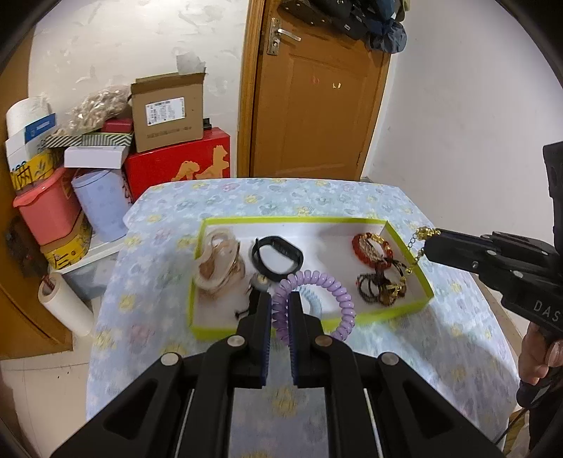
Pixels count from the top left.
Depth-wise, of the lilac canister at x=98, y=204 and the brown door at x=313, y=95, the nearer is the lilac canister.
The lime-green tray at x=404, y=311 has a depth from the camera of 0.217 m.
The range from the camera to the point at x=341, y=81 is 0.861 m.
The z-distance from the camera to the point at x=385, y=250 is 0.305 m.
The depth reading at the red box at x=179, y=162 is 0.670 m.
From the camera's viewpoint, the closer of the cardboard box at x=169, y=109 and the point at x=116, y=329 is the point at x=116, y=329.
